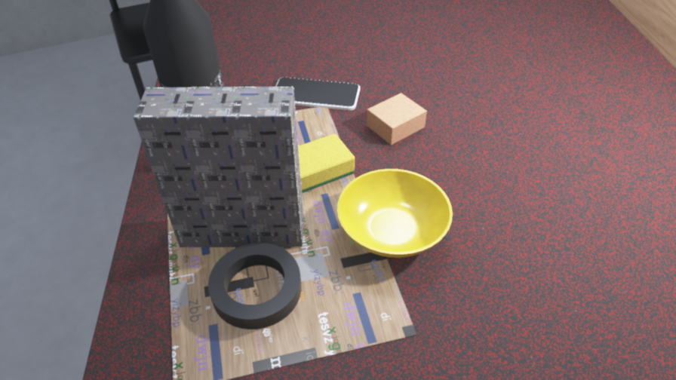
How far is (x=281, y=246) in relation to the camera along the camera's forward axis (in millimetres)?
733

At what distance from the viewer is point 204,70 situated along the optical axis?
724mm

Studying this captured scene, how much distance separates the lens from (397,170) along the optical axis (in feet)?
2.55

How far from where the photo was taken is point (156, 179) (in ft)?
2.10

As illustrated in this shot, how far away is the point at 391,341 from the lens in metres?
0.64

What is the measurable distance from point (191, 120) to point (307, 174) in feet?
0.81

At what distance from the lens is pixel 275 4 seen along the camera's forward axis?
1.24m

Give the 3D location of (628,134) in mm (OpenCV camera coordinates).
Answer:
(494, -94, 900)

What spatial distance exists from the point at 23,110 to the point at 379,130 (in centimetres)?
222.3

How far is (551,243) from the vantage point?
737mm

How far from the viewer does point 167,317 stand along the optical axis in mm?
660

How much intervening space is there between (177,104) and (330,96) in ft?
1.39

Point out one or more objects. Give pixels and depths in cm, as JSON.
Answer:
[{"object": "phone", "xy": [322, 93], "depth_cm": 97.5}, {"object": "bowl", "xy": [394, 212], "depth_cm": 77.2}, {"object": "sponge", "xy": [324, 162], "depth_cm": 80.3}, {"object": "box", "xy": [396, 118], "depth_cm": 87.6}]

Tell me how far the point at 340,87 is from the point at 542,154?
0.38 meters

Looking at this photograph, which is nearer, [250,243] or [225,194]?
[225,194]

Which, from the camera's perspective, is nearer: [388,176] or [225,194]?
[225,194]

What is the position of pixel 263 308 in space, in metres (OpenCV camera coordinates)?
(-0.090, 0.143, 0.639)

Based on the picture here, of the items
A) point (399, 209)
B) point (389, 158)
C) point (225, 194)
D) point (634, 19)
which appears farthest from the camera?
point (634, 19)
